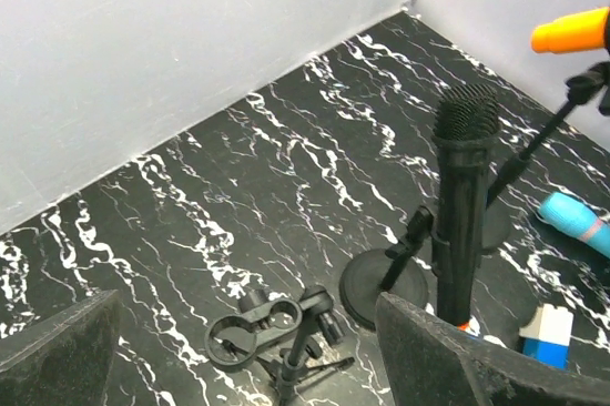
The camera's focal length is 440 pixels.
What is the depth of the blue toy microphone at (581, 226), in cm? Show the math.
True size ≈ 4.0 cm
Endpoints: (575, 237), (591, 211)
Size in the image = √((591 − 575)² + (237 − 211)²) = 31 px
Distance from the camera = focal length × true size ÷ size in the image = 440 × 4.0 ÷ 31 = 56.8 cm
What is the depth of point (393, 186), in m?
0.66
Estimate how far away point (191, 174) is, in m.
0.67
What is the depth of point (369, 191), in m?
0.65
